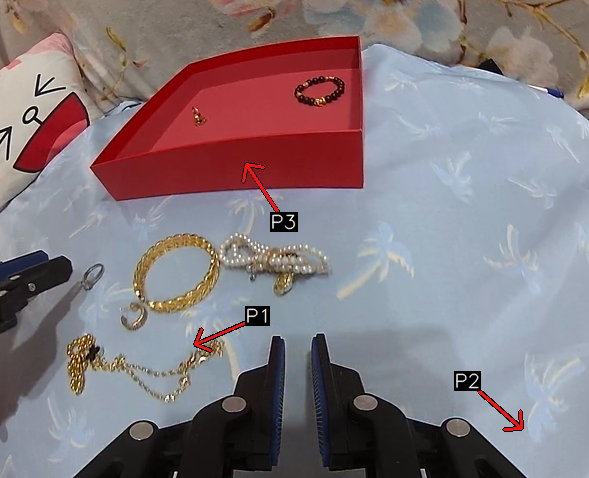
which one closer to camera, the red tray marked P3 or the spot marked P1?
Looks like the spot marked P1.
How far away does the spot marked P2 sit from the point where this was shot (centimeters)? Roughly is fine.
The camera is 8 centimeters from the spot marked P2.
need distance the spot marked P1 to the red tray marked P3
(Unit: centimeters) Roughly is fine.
About 13 centimeters, straight-line.
